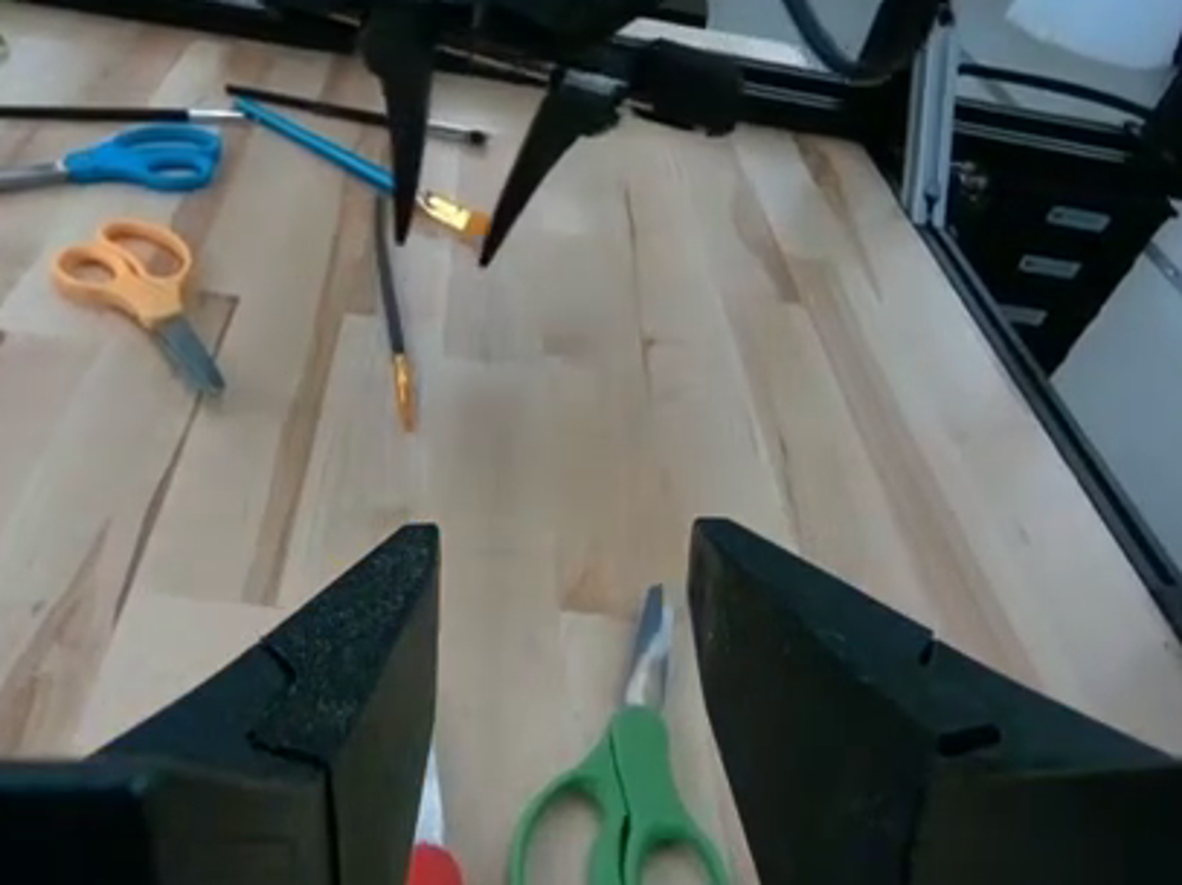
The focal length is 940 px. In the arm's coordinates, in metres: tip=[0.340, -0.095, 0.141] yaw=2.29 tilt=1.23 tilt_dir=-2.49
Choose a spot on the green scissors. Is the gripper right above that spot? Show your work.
Green scissors: pixel (620, 779)
Spot straight below the gripper: below the picture
Offset right in the picture ≈ 0.054 m
Offset up in the picture ≈ 0.056 m
Picture right, in the arm's axes = (cos(yaw), sin(yaw)) = (cos(2.29), sin(2.29)) = (-0.659, 0.752)
Picture up, in the arm's axes = (-sin(yaw), cos(yaw)) = (-0.752, -0.659)
Move = offset right * picture right + offset up * picture up = 0.054 * (-0.659, 0.752) + 0.056 * (-0.752, -0.659) = (-0.078, 0.004) m
Target = tip + move = (0.340, -0.095) + (-0.078, 0.004) = (0.262, -0.091) m
Distance to move = sqrt((-0.078)^2 + 0.004^2) = 0.078 m
Lined up (within 0.02 m)? 0.078 >= 0.02, so no
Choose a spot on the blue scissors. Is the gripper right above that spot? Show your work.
Blue scissors: pixel (161, 155)
Spot straight below the gripper: below the picture
Offset right in the picture ≈ -0.144 m
Offset up in the picture ≈ 0.359 m
Picture right, in the arm's axes = (cos(yaw), sin(yaw)) = (cos(2.29), sin(2.29)) = (-0.659, 0.752)
Picture up, in the arm's axes = (-sin(yaw), cos(yaw)) = (-0.752, -0.659)
Move = offset right * picture right + offset up * picture up = -0.144 * (-0.659, 0.752) + 0.359 * (-0.752, -0.659) = (-0.175, -0.345) m
Target = tip + move = (0.340, -0.095) + (-0.175, -0.345) = (0.165, -0.440) m
Distance to move = sqrt((-0.175)^2 + (-0.345)^2) = 0.387 m
Lined up (within 0.02 m)? 0.387 >= 0.02, so no
